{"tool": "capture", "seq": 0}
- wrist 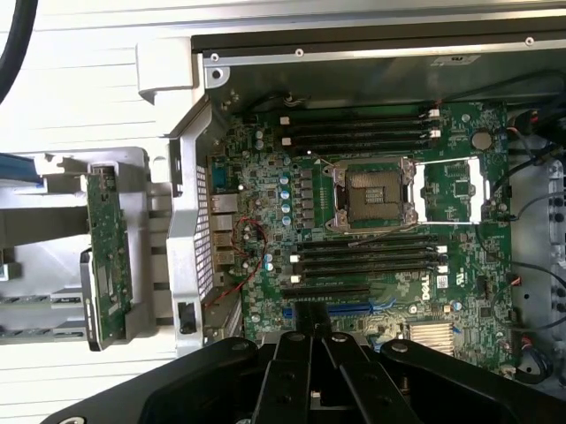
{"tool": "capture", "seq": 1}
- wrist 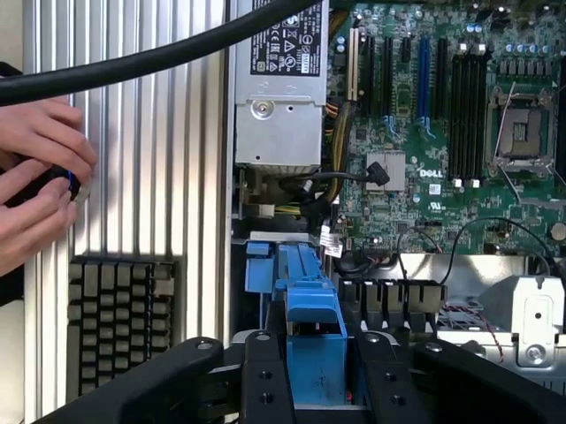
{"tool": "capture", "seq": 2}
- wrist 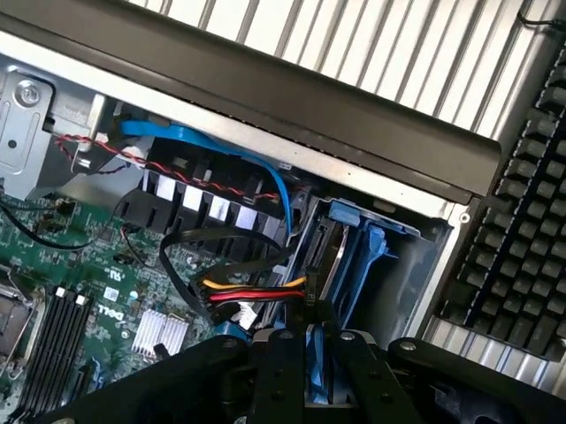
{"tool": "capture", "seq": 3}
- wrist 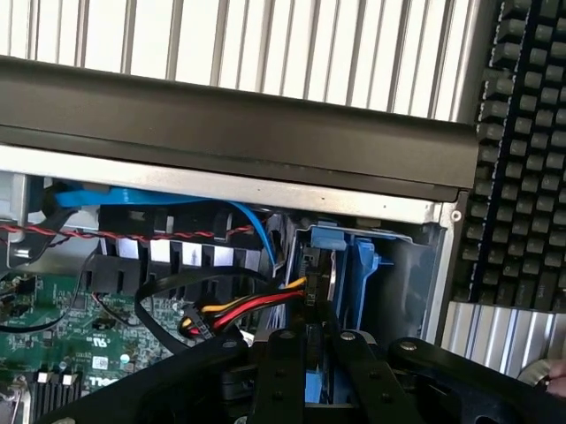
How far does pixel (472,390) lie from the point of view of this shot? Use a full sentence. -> The depth of pixel (472,390) is 8.4 centimetres.
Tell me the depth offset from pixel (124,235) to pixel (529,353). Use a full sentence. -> Compared with pixel (124,235), pixel (529,353) is farther from the lens by 14.1 centimetres.
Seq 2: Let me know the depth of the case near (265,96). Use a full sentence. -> The case near (265,96) is at a depth of 16.8 centimetres.
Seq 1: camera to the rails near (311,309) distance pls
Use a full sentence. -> From where the picture was taken, the rails near (311,309) is about 11.8 centimetres away.
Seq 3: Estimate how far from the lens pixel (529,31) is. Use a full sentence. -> Relative to the camera, pixel (529,31) sits at a depth of 28.8 centimetres.
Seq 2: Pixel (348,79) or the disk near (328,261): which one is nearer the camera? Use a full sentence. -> In the depth comparison of pixel (348,79) and the disk near (328,261), the closer one is the disk near (328,261).
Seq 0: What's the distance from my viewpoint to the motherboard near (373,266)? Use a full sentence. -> From where the picture was taken, the motherboard near (373,266) is about 36.1 centimetres away.
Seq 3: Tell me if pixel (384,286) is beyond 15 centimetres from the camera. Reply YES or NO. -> YES
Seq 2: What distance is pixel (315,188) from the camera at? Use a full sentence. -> The camera is separated from pixel (315,188) by 21.1 centimetres.
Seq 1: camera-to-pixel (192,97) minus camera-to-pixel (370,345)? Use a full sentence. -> The distance from the camera to pixel (192,97) exceeds that to pixel (370,345) by 31.5 centimetres.
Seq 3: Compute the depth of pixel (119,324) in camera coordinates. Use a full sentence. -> The z-distance from the camera to pixel (119,324) is 30.9 centimetres.
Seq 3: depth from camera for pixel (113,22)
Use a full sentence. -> The distance from the camera to pixel (113,22) is 30.5 centimetres.
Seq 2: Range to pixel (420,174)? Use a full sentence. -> The z-distance from the camera to pixel (420,174) is 17.1 centimetres.
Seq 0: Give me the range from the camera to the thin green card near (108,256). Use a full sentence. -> The distance from the camera to the thin green card near (108,256) is 31.6 centimetres.
